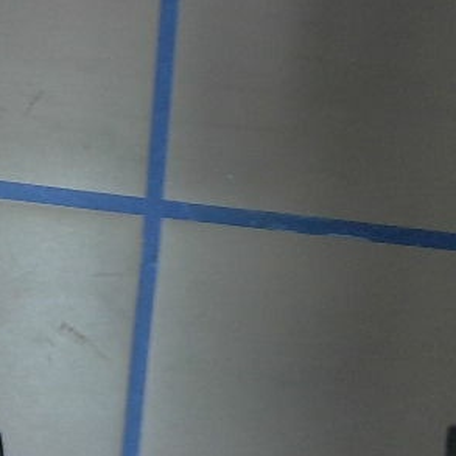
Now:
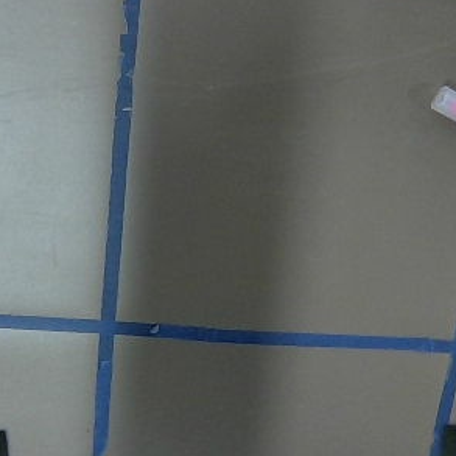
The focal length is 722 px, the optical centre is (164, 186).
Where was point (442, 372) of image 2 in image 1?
out of view
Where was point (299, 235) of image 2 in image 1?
out of view
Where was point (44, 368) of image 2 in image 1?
out of view
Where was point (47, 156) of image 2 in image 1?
out of view
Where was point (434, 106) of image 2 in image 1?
out of view
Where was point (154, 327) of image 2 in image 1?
out of view
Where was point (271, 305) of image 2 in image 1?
out of view
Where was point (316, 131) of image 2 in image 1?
out of view
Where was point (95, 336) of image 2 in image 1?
out of view
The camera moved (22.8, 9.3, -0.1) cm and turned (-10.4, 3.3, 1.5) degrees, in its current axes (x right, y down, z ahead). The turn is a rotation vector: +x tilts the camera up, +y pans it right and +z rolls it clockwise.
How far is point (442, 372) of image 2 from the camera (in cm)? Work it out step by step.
Same point in image 1: out of view, so can't triangulate
Depth by eye ≈ 50.2 cm
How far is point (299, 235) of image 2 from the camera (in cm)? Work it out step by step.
Same point in image 1: out of view, so can't triangulate
Depth by eye ≈ 46.9 cm
